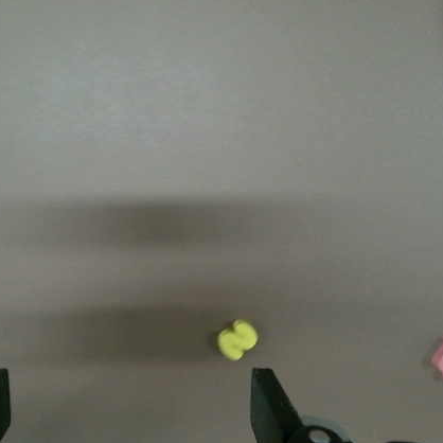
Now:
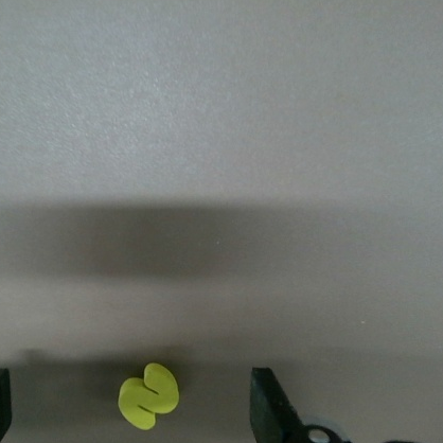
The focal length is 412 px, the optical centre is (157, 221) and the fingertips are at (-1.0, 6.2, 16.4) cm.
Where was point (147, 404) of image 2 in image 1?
[237, 344]
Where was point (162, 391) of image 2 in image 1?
[245, 336]
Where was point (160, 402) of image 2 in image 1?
[244, 343]
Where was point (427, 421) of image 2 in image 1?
[408, 352]
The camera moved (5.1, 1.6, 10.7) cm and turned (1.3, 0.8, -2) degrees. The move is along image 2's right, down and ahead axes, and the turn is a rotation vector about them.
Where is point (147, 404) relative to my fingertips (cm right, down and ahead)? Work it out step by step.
In image 1: (237, 344)
Lens distortion: small
With the camera's turn undone = (237, 344) rotated by (-1.3, -0.8, 2) degrees = (227, 357)
Shift in x = 227 - 147 = 80 px
Pixels from centre = 227 - 157 = 70 px
Depth = (focal length · move right - pixels from centre · move ahead) / shift = (412 · 5.1 - 70 · 10.7) / 80 = (2101.2 - 749) / 80 = 1352.2 / 80 = 16.9 cm
Right of the camera = (x - centre x) · depth / focal length = (147 - 157) · 16.9 / 412 = -0.4 cm
Down from the camera = (y - centre y) · depth / focal length = (404 - 221) · 16.9 / 412 = 7.5 cm
From the fingertips = (right, down, depth) - fingertips = (-0.4, 7.5, 16.9) - (-1.0, 6.2, 16.4) = (0.6, 1.3, 0.5) cm
Between the fingers? maybe
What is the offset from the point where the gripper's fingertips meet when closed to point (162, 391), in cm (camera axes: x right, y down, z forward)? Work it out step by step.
In image 1: (245, 336)
Lens distortion: small
With the camera's turn undone = (245, 336) rotated by (-1.3, -0.8, 2) degrees = (235, 349)
Shift in x = 235 - 162 = 73 px
Pixels from centre = 235 - 157 = 78 px
Depth = (focal length · move right - pixels from centre · move ahead) / shift = (412 · 5.1 - 78 · 10.7) / 73 = (2101.2 - 834.6) / 73 = 1266.6 / 73 = 17.4 cm
Right of the camera = (x - centre x) · depth / focal length = (162 - 157) · 17.4 / 412 = 0.2 cm
Down from the camera = (y - centre y) · depth / focal length = (391 - 221) · 17.4 / 412 = 7.2 cm
From the fingertips = (right, down, depth) - fingertips = (0.2, 7.2, 17.4) - (-1.0, 6.2, 16.4) = (1.2, 1.0, 1.0) cm
Between the fingers? maybe
